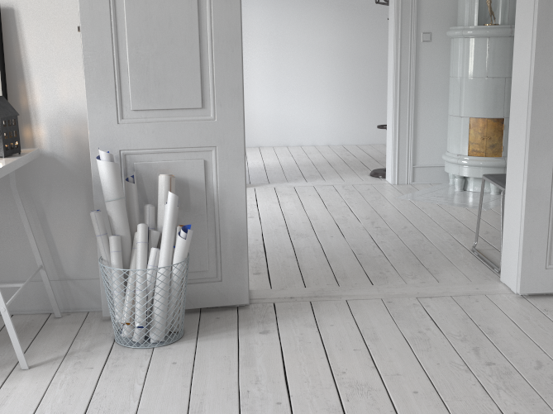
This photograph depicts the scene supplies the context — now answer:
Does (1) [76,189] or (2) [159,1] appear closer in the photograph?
(2) [159,1]

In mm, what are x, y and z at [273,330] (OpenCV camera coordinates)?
(-14, 538, 3166)

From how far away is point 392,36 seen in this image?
6335 mm

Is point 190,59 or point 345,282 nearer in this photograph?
point 190,59

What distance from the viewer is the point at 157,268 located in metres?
3.05

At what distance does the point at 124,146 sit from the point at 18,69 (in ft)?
1.87

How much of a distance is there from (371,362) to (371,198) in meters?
3.19

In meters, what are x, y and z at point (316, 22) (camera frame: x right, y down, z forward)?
(0.48, -2.23, 8.92)

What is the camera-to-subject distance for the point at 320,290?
3.67m

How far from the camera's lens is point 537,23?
3237mm

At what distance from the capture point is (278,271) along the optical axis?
402 cm

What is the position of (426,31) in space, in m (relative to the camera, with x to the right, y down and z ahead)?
(1.28, -1.49, 6.27)

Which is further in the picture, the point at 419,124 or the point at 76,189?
the point at 419,124

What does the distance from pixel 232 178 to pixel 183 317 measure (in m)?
0.66

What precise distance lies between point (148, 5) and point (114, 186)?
764 millimetres

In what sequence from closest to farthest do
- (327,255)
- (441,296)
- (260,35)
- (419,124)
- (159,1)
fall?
(159,1) → (441,296) → (327,255) → (419,124) → (260,35)

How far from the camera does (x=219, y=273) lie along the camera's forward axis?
3382mm

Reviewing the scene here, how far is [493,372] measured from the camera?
2.71 m

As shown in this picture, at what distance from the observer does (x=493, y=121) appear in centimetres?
585

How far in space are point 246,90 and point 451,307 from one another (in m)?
6.06

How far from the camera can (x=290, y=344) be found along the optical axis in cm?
302

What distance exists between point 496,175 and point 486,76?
1.82 m

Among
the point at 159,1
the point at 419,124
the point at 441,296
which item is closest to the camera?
the point at 159,1
